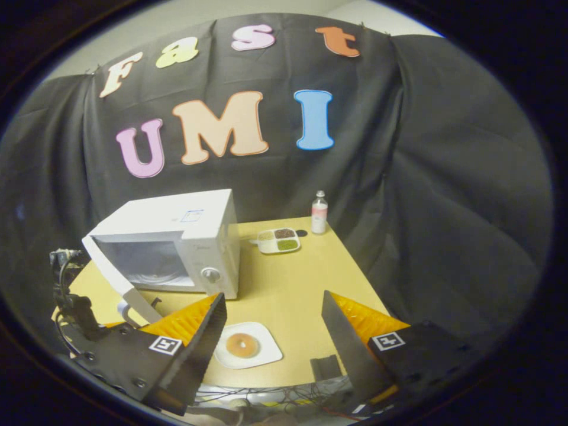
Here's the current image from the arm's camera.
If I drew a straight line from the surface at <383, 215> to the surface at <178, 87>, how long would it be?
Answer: 1192mm.
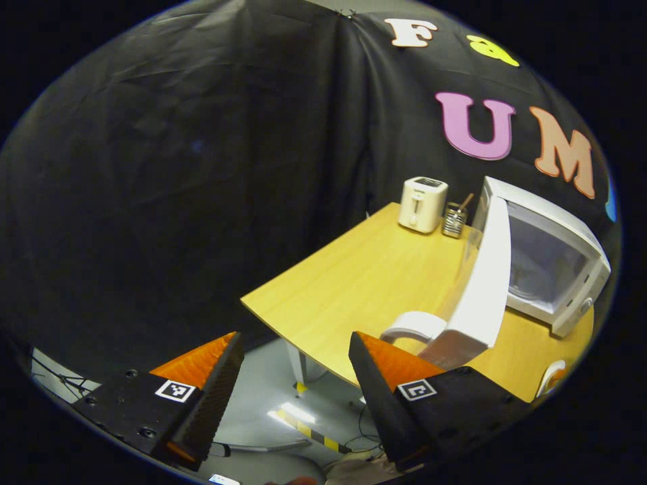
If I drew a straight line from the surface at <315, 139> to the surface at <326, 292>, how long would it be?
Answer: 532mm.
